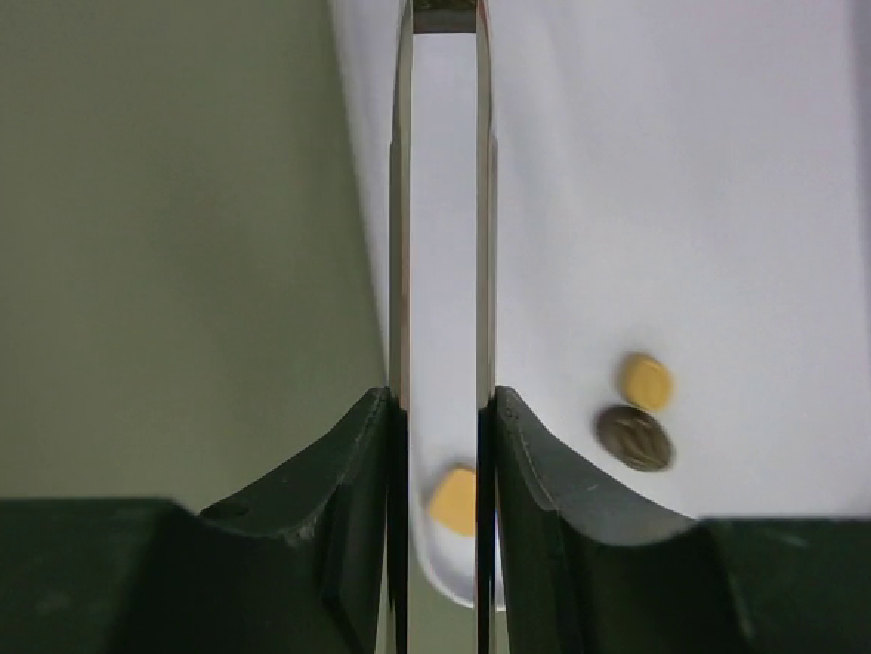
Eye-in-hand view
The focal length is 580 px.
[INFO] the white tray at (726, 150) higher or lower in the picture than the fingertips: Higher.
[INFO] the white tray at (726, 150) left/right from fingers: 12.3 cm to the right.
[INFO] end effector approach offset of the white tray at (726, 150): 13.9 cm.
